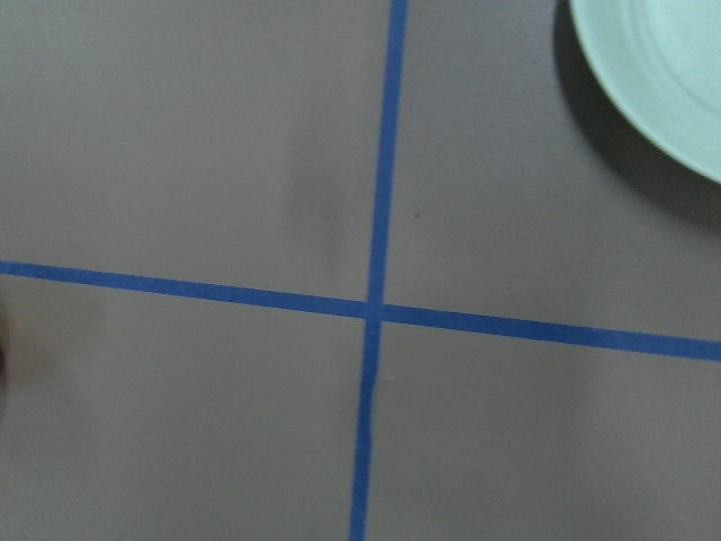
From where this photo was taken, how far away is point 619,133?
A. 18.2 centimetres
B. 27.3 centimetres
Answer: B.
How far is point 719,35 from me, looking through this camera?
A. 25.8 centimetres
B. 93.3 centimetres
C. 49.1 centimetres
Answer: A.
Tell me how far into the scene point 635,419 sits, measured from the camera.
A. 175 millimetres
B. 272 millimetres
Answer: B.
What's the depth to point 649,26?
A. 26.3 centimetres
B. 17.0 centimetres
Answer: A.
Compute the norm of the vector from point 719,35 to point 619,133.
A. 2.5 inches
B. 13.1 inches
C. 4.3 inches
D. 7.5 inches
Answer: A.
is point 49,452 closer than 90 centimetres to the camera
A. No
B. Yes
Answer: B.
